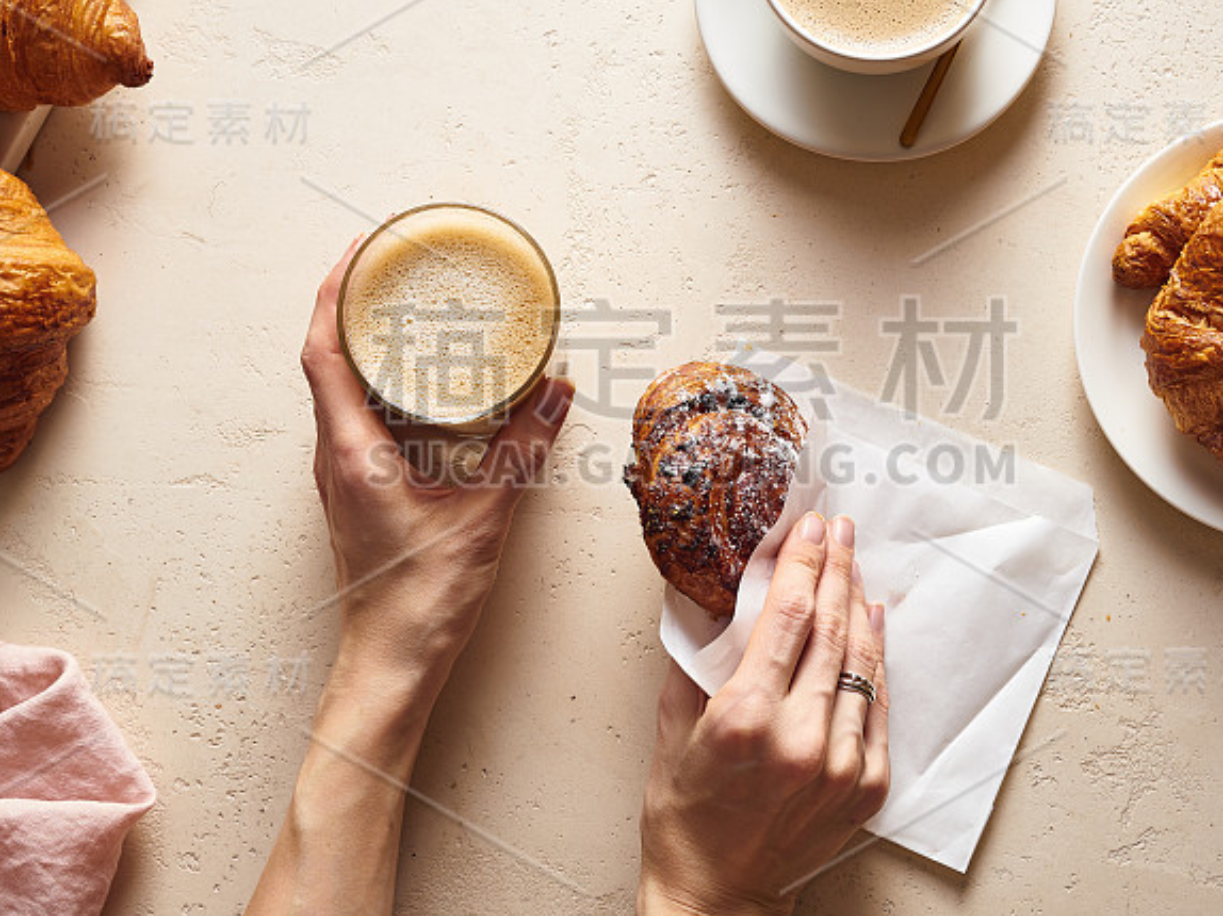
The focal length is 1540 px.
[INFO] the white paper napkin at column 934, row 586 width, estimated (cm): 16.9
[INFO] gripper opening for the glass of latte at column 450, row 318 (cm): 8.0
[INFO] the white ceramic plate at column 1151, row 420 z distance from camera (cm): 60.6
